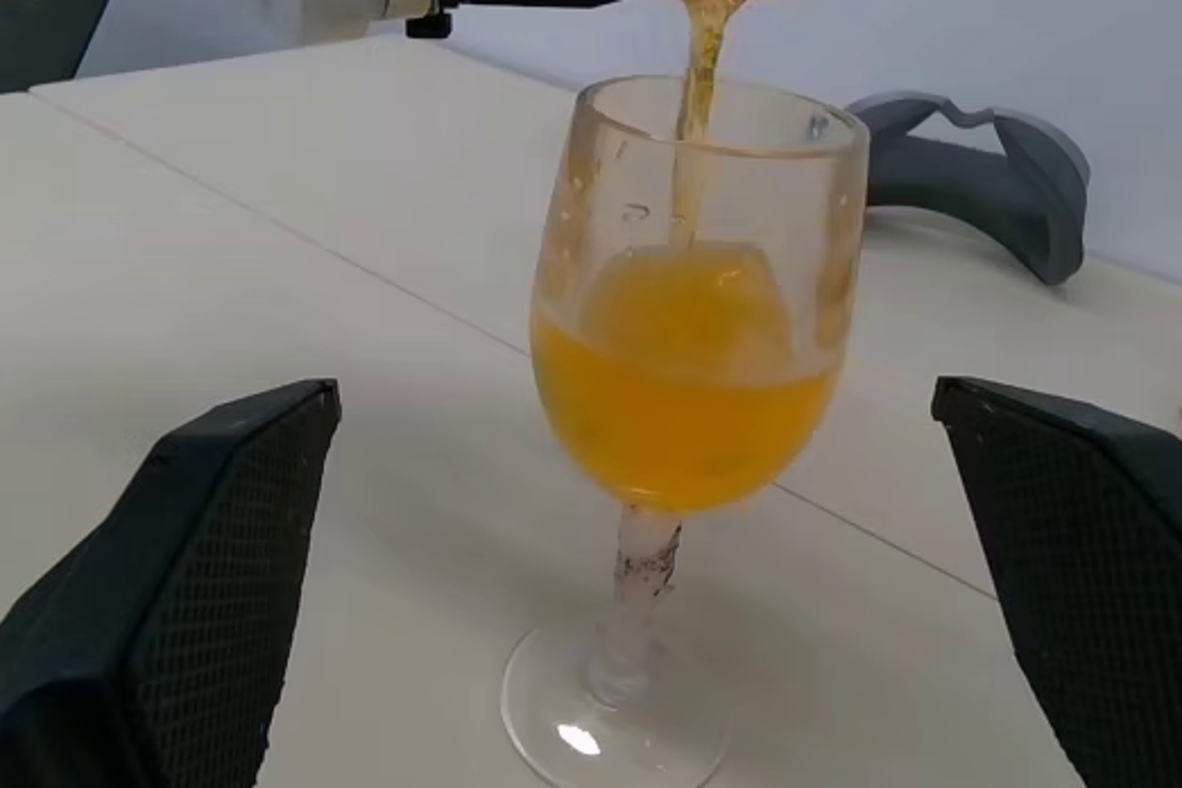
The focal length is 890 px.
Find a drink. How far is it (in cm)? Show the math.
Position in the image: (682, 395)
Edge pixels: (567, 443), (788, 313)
Size in the image = sqrt((788 - 567)^2 + (443 - 313)^2) = 256 px
True size ≈ 5.5 cm
Depth = focal length * true size / size in the image = 890 * 5.5 / 256 = 19.1 cm
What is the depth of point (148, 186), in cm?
52.9
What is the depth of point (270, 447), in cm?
8.0
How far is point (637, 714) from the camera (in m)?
0.25
